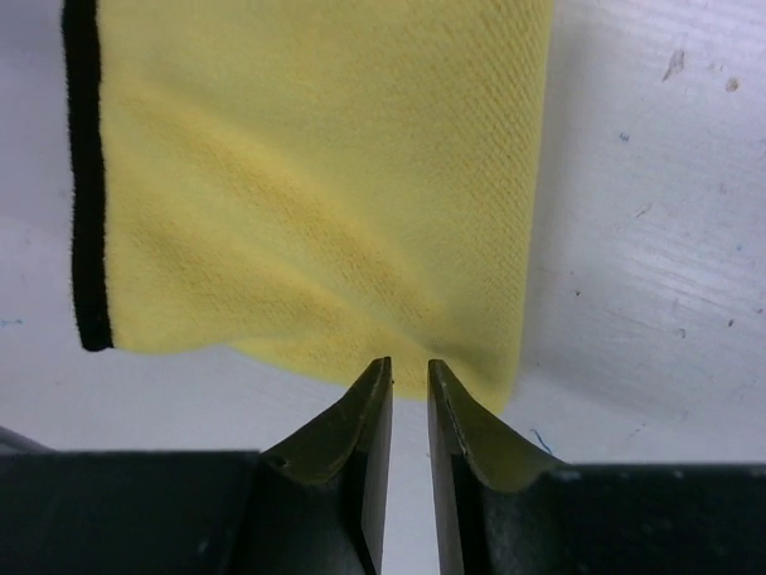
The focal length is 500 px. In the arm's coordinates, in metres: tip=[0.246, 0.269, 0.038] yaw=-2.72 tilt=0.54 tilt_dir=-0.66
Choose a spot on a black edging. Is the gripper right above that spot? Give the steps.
Black edging: at (80, 28)
Going straight down, the gripper lands at: (424, 342)
Error right in the picture ≈ -0.112 m
Error up in the picture ≈ 0.096 m
Picture right, in the arm's axes = (cos(yaw), sin(yaw)) = (cos(-2.72), sin(-2.72)) = (-0.912, -0.409)
Picture up, in the arm's axes = (-sin(yaw), cos(yaw)) = (0.409, -0.912)
Move = error right × picture right + error up × picture up = -0.112 × (-0.912, -0.409) + 0.096 × (0.409, -0.912) = (0.141, -0.042) m
New position = tip + move = (0.246, 0.269) + (0.141, -0.042) = (0.387, 0.227) m
Length of the move = √(0.141² + (-0.042)²) = 0.147 m
Lined up (within 0.02 m)? 0.147 ≥ 0.02, so no
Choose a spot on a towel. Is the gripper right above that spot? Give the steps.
Towel: at (306, 173)
Going straight down, the gripper lands at: (424, 342)
Error right in the picture ≈ -0.036 m
Error up in the picture ≈ 0.054 m
Picture right, in the arm's axes = (cos(yaw), sin(yaw)) = (cos(-2.72), sin(-2.72)) = (-0.912, -0.409)
Picture up, in the arm's axes = (-sin(yaw), cos(yaw)) = (0.409, -0.912)
Move = error right × picture right + error up × picture up = -0.036 × (-0.912, -0.409) + 0.054 × (0.409, -0.912) = (0.055, -0.035) m
New position = tip + move = (0.246, 0.269) + (0.055, -0.035) = (0.301, 0.234) m
Length of the move = √(0.055² + (-0.035)²) = 0.065 m
Lined up (within 0.02 m)? 0.065 ≥ 0.02, so no
